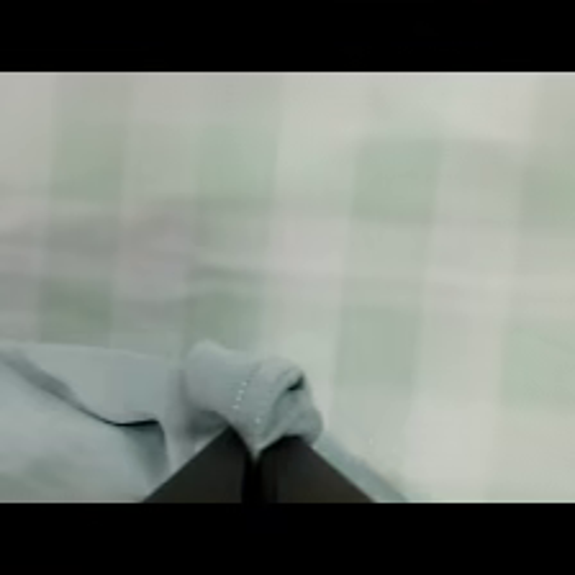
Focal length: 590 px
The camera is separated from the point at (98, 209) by 31.0 cm.
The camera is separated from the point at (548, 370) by 27.9 cm.
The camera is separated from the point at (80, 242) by 31.1 cm.
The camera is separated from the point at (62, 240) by 31.3 cm.
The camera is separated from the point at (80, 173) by 31.1 cm.
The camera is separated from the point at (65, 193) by 31.2 cm.
